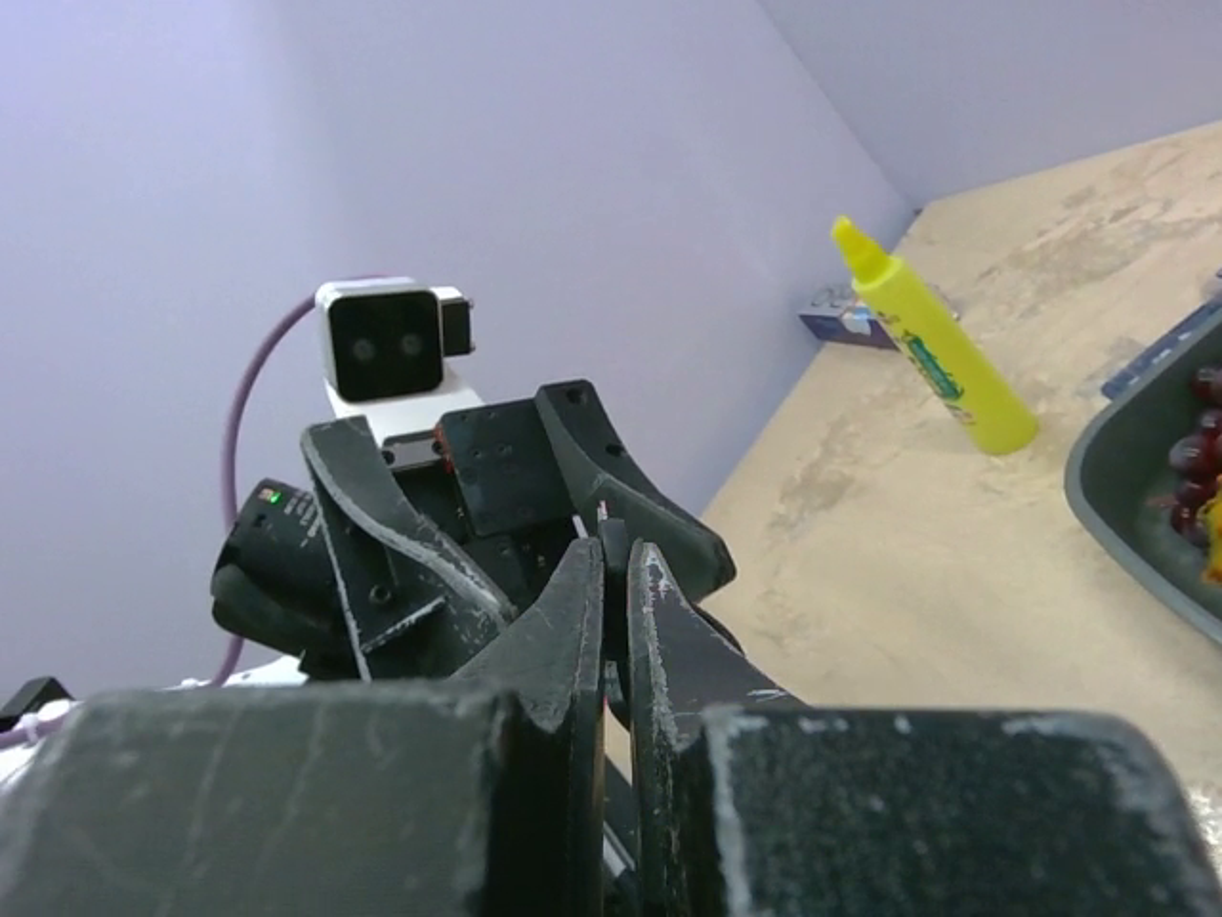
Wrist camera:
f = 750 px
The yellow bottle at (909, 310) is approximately four centimetres in width.
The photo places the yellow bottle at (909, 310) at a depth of forty-eight centimetres.
